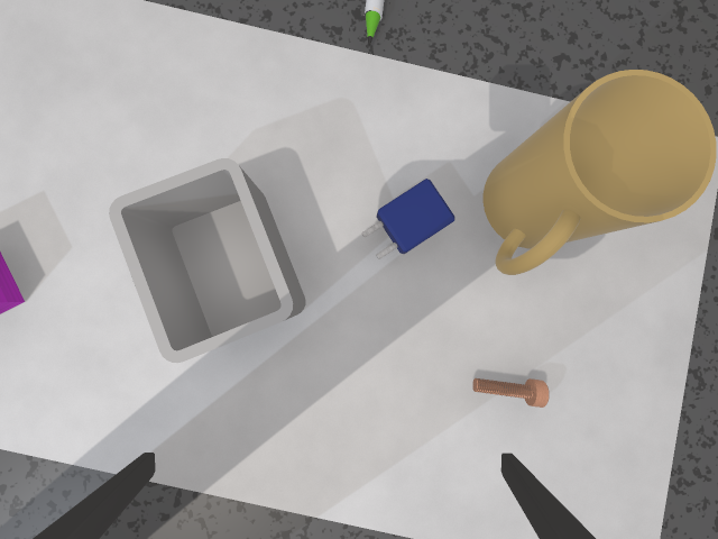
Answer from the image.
In this picture, how far from the camera is the mug located at (614, 154)?

24.3 cm.

What is the distance between the camera and the point at (93, 347)?

27.4 cm.

Can you estimate how far the point at (3, 218) is from the point at (476, 188)?

35.3 cm.

Please tell me the depth of the charger located at (412, 218) as seen from the camera.

26.7 cm.

Distance from the mug located at (614, 154) to the bolt located at (527, 391)?

16.9 cm.

I'd like the distance from the camera to the bolt located at (527, 391).

26.8 cm.

How far into the scene is the point at (476, 188), counting from the camera?

29.0 cm.

